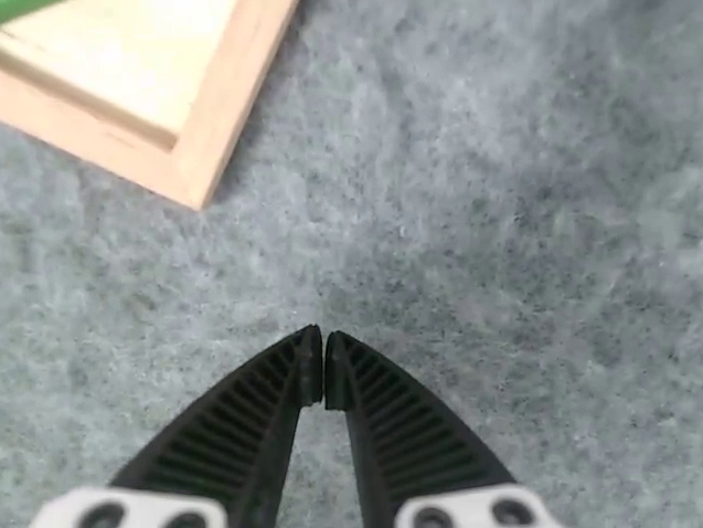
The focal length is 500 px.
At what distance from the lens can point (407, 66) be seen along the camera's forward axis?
0.404ft

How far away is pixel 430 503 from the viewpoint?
7.5cm

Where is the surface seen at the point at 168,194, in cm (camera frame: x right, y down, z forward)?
(-4.2, -1.6, 11.5)

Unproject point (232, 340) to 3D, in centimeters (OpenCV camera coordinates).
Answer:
(-3.2, 2.0, 13.4)

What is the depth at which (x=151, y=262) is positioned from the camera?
127 mm

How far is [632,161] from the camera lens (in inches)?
5.20

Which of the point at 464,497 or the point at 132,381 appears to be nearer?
the point at 464,497

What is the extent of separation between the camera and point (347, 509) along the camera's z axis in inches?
5.79

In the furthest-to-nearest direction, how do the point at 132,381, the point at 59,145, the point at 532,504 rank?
the point at 132,381 → the point at 59,145 → the point at 532,504

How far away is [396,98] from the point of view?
0.12 meters

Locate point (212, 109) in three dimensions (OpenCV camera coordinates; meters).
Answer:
(-0.031, -0.034, 0.112)

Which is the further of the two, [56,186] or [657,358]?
[657,358]

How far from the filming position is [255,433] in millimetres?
92

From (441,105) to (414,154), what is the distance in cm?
1.4

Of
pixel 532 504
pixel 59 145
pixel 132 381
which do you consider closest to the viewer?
pixel 532 504

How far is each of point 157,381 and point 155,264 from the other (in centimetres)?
3.2

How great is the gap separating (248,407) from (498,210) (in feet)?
0.26

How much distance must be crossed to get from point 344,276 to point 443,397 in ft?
0.15

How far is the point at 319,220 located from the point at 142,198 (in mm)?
44

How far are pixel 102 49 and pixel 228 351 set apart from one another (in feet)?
0.26

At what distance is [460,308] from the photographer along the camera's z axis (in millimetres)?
137

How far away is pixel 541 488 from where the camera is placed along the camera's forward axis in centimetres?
15.1

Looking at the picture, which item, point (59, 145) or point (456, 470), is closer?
point (456, 470)
